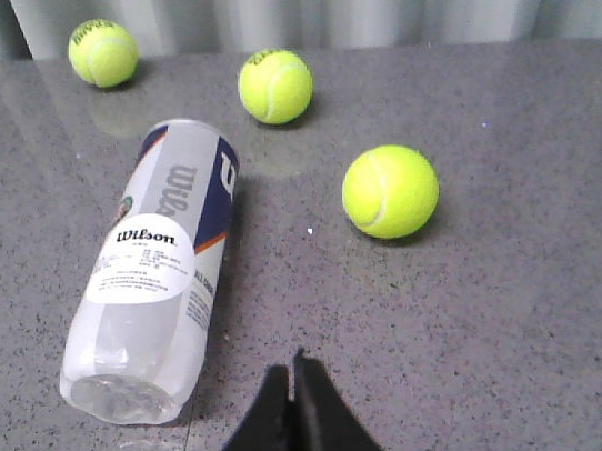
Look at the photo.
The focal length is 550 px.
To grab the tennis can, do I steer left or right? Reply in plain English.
Left.
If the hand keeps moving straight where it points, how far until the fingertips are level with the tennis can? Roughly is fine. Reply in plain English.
Estimated 0.18 m.
